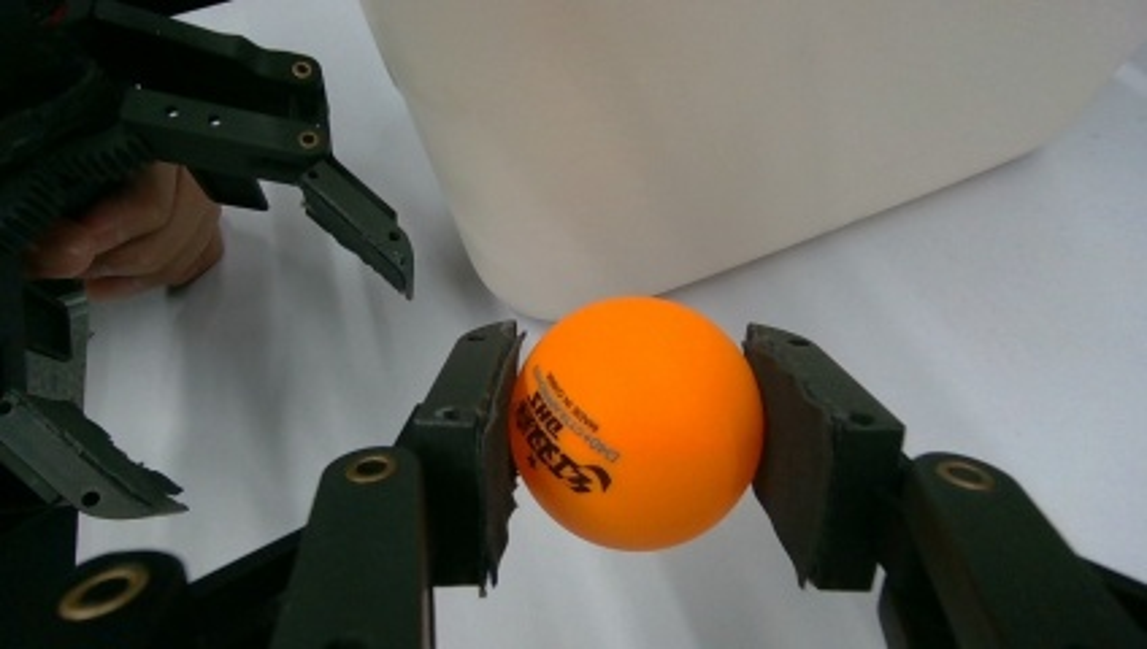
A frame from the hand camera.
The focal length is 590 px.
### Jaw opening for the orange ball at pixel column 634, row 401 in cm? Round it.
3 centimetres.

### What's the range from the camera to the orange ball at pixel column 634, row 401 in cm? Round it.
7 centimetres.

